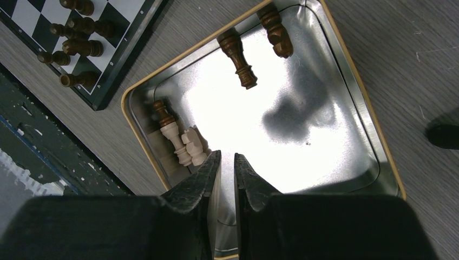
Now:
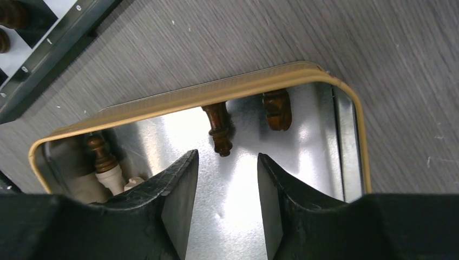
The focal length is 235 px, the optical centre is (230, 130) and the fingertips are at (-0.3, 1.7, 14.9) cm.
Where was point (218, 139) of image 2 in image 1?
[242, 74]
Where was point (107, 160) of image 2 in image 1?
[167, 116]
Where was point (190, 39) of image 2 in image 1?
[212, 15]
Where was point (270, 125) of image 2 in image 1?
[276, 52]
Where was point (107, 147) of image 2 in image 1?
[166, 109]
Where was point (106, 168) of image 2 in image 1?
[166, 122]
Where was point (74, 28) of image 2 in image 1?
[139, 28]
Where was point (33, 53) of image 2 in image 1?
[116, 52]
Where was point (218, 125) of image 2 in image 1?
[240, 65]
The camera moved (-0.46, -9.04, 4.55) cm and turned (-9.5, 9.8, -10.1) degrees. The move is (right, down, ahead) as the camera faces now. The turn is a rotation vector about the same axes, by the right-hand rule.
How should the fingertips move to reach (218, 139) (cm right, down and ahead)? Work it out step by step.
Match in image 1: (242, 74)
Lens distortion: small
Corrected for the turn = (242, 74) rotated by (9.5, -9.8, 10.1) degrees = (215, 30)
Shift in y = 30 - 139 = -109 px
Pixels from centre = 30 - 130 = -100 px
Depth = (focal length × move down - pixels from centre × move ahead) / shift = (235 × (-9.04) - (-100) × 4.55) / (-109) = (-2124.4 - (-455)) / (-109) = -1669.4 / (-109) = 15.3 cm
Right of the camera = (x - centre x) × depth / focal length = (218 - 230) × 15.3 / 235 = -0.8 cm
Down from the camera = (y - centre y) × depth / focal length = (139 - 130) × 15.3 / 235 = 0.6 cm
From the fingertips = (right, down, depth) - fingertips = (-0.8, 0.6, 15.3) - (-0.3, 1.7, 14.9) = (-0.5, -1.1, 0.4) cm
Between the fingers? maybe
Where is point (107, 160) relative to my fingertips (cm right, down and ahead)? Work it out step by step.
Match in image 1: (167, 116)
Lens distortion: small
Corrected for the turn = (167, 116) rotated by (9.5, -9.8, 10.1) degrees = (126, 58)
Shift in y = 58 - 160 = -102 px
Pixels from centre = 58 - 130 = -72 px
Depth = (focal length × move down - pixels from centre × move ahead) / shift = (235 × (-9.04) - (-72) × 4.55) / (-102) = (-2124.4 - (-327.6)) / (-102) = -1796.8 / (-102) = 17.6 cm
Right of the camera = (x - centre x) × depth / focal length = (107 - 230) × 17.6 / 235 = -9.2 cm
Down from the camera = (y - centre y) × depth / focal length = (160 - 130) × 17.6 / 235 = 2.2 cm
From the fingertips = (right, down, depth) - fingertips = (-9.2, 2.2, 17.6) - (-0.3, 1.7, 14.9) = (-8.9, 0.5, 2.7) cm
Between the fingers? no
